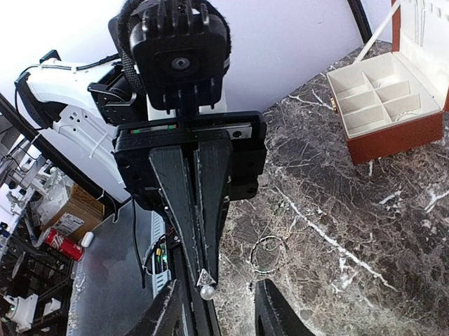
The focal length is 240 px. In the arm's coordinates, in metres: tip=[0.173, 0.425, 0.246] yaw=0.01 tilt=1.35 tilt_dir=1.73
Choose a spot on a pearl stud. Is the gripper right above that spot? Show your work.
Pearl stud: at (208, 291)
Spot straight below the gripper: below the picture
Gap right in the picture ~ -0.009 m
Gap up in the picture ~ 0.003 m
Picture right, in the arm's axes = (cos(yaw), sin(yaw)) = (cos(0.01), sin(0.01)) = (1.000, 0.010)
Picture up, in the arm's axes = (-sin(yaw), cos(yaw)) = (-0.010, 1.000)
Move = gap right * picture right + gap up * picture up = -0.009 * (1.000, 0.010) + 0.003 * (-0.010, 1.000) = (-0.009, 0.003) m
Goal = tip + move = (0.173, 0.425) + (-0.009, 0.003) = (0.164, 0.428) m
Distance to move = sqrt((-0.009)**2 + 0.003**2) = 0.009 m
Lined up (within 0.02 m)? 0.009 < 0.02, so yes
